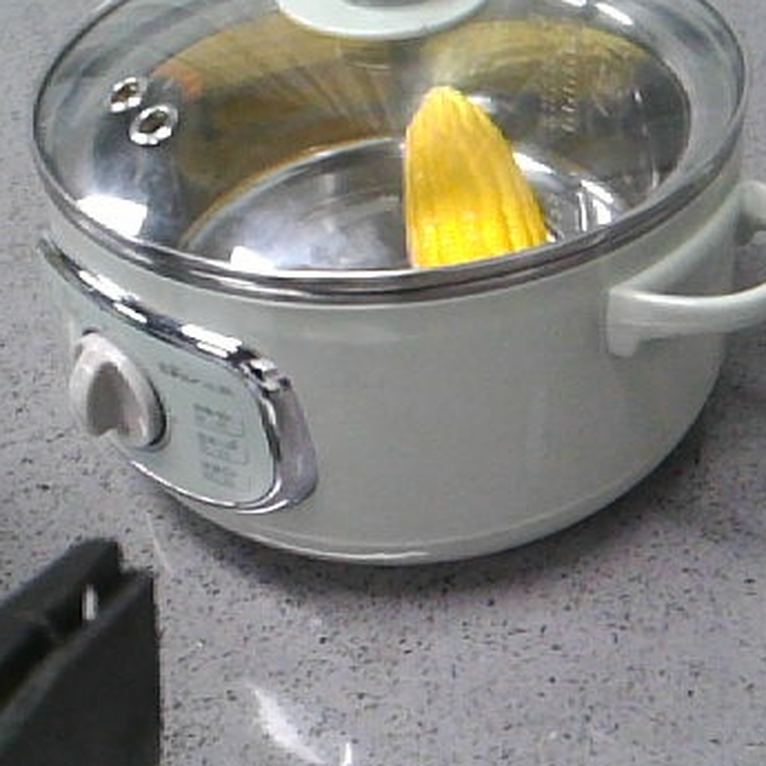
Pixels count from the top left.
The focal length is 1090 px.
- the pot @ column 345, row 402 L/R of the fingertips: left
- jaw tips to the corn @ column 471, row 207 forward along the tool axis: 27.8 cm
- the pot distance from viewpoint: 30.9 cm
